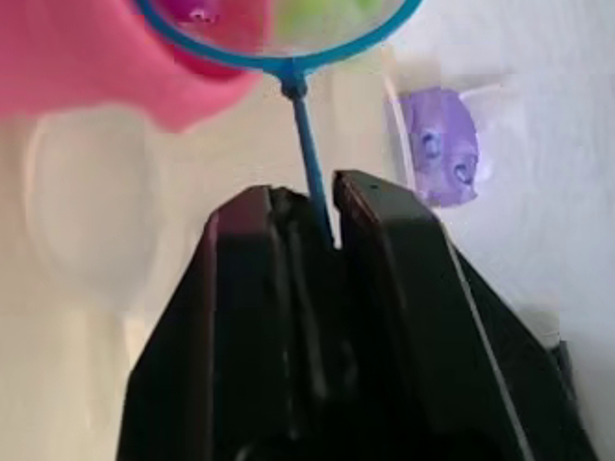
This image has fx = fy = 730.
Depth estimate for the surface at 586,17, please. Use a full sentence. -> The depth of the surface at 586,17 is 71.3 cm.
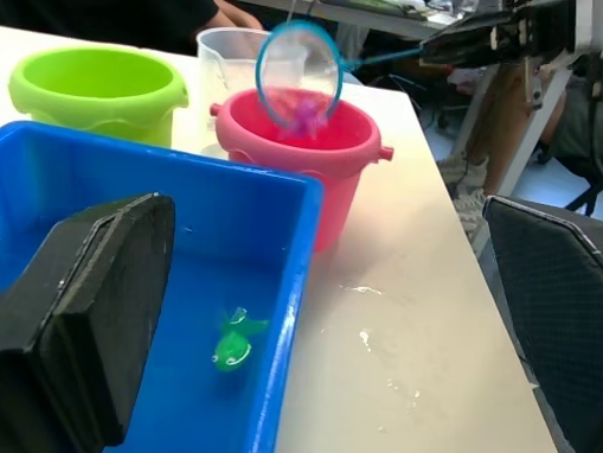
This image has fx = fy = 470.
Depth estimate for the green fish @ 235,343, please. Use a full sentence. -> The depth of the green fish @ 235,343 is 24.5 cm.
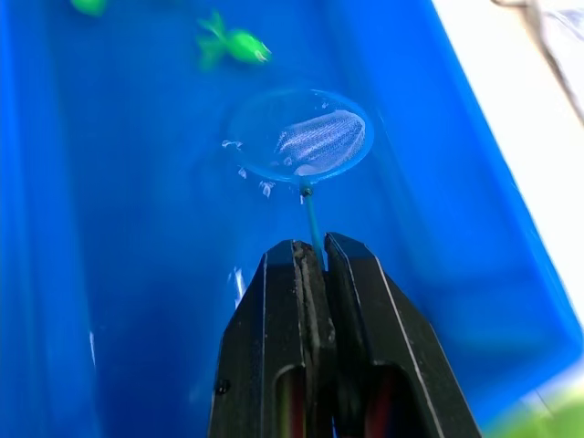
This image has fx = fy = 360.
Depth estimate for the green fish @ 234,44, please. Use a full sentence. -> The depth of the green fish @ 234,44 is 19.3 cm.
